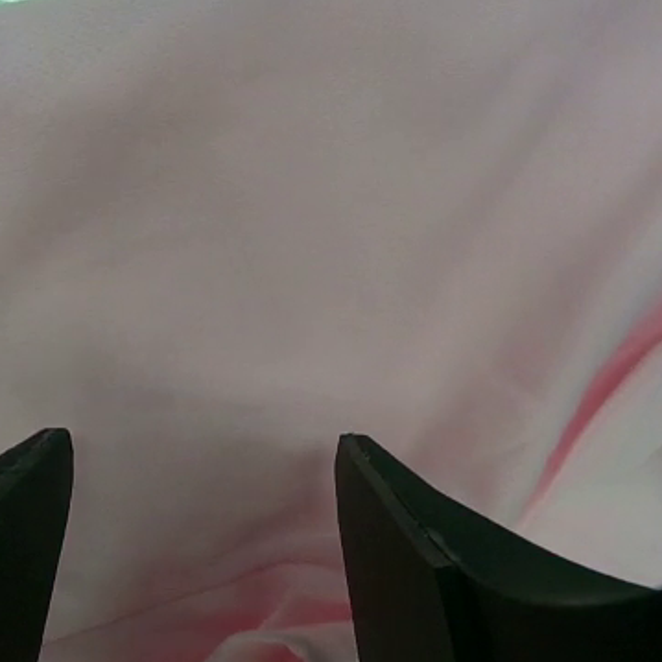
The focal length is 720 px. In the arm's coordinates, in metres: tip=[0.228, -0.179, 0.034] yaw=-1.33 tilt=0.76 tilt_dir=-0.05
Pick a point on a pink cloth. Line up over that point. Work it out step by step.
Pink cloth: pixel (253, 246)
Spot straight below the gripper: (182, 426)
Gap right in the image ≈ 0.015 m
Gap up in the image ≈ 0.042 m
Image right, in the arm's axes = (cos(yaw), sin(yaw)) = (cos(-1.33), sin(-1.33)) = (0.238, -0.971)
Image up, in the arm's axes = (-sin(yaw), cos(yaw)) = (0.971, 0.238)
Move = gap right · image right + gap up · image up = 0.015 · (0.238, -0.971) + 0.042 · (0.971, 0.238) = (0.044, -0.005) m
Target = tip + move = (0.228, -0.179) + (0.044, -0.005) = (0.272, -0.184) m
Distance to move = √(0.044² + (-0.005)²) = 0.044 m
Lined up before moving (within 0.02 m)? 0.044 ≥ 0.02, so no
